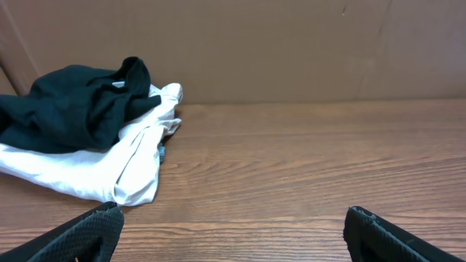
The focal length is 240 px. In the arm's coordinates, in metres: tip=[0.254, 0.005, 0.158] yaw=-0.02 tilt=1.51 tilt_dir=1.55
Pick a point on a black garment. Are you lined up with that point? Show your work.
Black garment: pixel (65, 119)
Spot straight below the gripper: below the picture
Gap right in the picture ≈ -0.218 m
Gap up in the picture ≈ 0.206 m
Picture right, in the arm's axes = (cos(yaw), sin(yaw)) = (cos(-0.02), sin(-0.02)) = (1.000, -0.020)
Picture up, in the arm's axes = (-sin(yaw), cos(yaw)) = (0.020, 1.000)
Move = gap right * picture right + gap up * picture up = -0.218 * (1.000, -0.020) + 0.206 * (0.020, 1.000) = (-0.214, 0.210) m
Goal = tip + move = (0.254, 0.005) + (-0.214, 0.210) = (0.040, 0.215) m
Length of the move = sqrt((-0.214)^2 + 0.210^2) = 0.300 m
Lined up (within 0.02 m)? 0.300 >= 0.02, so no
